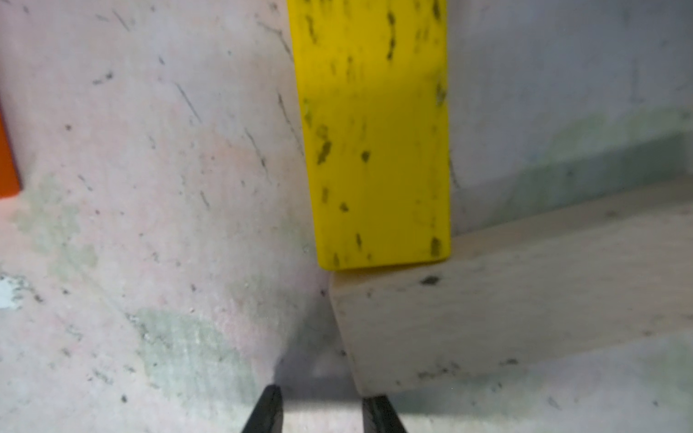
How far is point (94, 177) from where the picture was taken? Roughly is fine.
=> around 8 cm
Please tell me the depth of point (282, 187) as seen from the camera. Roughly is fine.
=> around 8 cm
What's the range from the camera to point (143, 256)? Roughly is fine.
=> around 8 cm
I want to know how far point (134, 32) is from the camera. Roughly is fine.
=> around 7 cm
How far is point (282, 187) away from point (134, 32)? Roughly is fine.
=> around 5 cm
